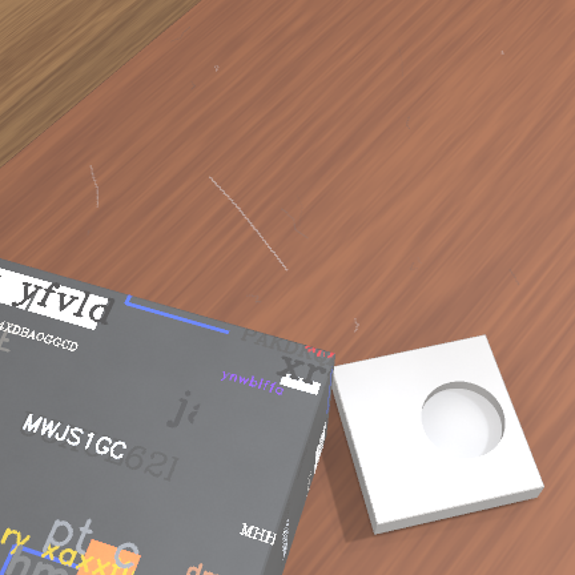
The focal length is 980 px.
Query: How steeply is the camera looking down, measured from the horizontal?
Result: ~59°
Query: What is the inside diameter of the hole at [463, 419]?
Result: ~4 centimeters
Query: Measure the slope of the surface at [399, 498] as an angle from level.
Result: ~0°
